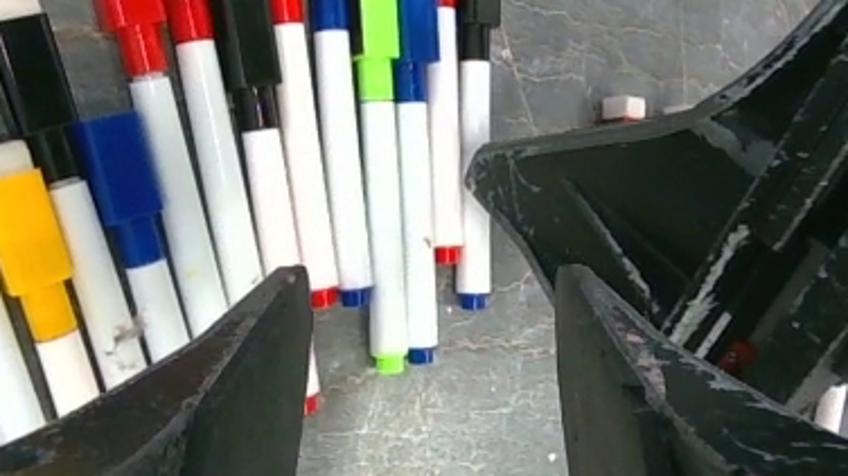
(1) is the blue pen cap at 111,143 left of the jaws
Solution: Yes.
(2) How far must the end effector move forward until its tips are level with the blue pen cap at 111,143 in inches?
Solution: 1.8
